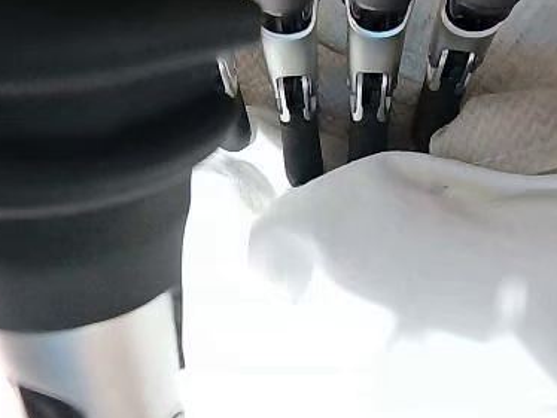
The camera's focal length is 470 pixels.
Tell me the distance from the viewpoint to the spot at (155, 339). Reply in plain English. Estimated at 7.3 centimeters.
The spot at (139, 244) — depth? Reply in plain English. 6.5 centimeters.
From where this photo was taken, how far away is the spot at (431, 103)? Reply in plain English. Somewhere near 12.6 centimeters.
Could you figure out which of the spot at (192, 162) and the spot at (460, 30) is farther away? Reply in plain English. The spot at (460, 30) is further away.
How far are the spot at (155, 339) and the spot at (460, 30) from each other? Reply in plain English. Straight line: 9.0 centimeters.
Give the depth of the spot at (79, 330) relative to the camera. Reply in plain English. About 6.7 centimeters.
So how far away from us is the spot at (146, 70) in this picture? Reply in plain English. It's 5.6 centimeters away.
